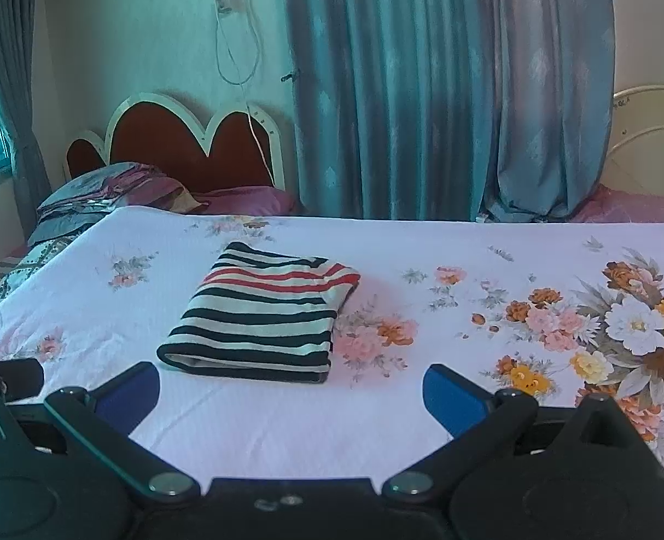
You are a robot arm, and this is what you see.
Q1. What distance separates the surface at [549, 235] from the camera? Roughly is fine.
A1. approx. 30 inches

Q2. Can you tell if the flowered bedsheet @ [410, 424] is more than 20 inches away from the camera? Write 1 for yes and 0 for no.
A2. 0

